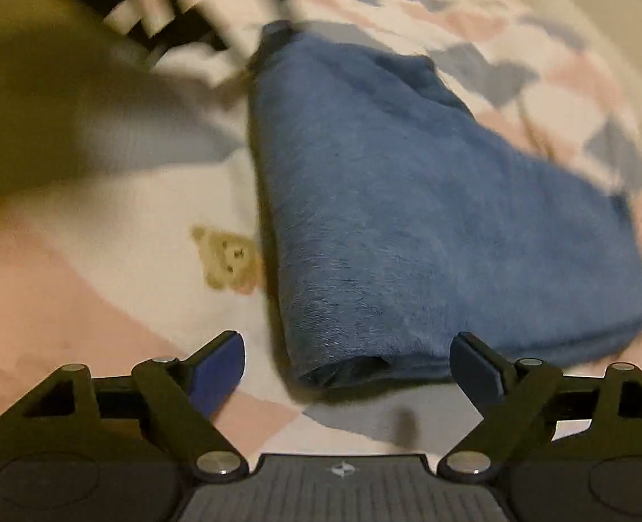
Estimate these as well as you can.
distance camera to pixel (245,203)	188 millimetres.
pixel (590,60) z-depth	553 millimetres.
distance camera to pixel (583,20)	983 millimetres.
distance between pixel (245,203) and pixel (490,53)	536 millimetres.
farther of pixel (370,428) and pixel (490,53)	Pixel (490,53).
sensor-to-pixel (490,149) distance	332 millimetres.
